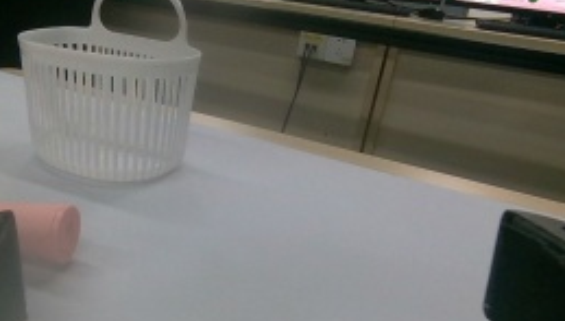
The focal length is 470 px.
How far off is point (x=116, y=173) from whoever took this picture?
about 33.2 centimetres

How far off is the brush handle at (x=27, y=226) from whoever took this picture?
about 22.0 centimetres

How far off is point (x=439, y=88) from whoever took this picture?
about 147.2 centimetres

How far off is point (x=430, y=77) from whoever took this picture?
about 147.1 centimetres

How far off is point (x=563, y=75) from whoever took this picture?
about 137.1 centimetres

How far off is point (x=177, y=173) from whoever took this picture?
about 37.4 centimetres

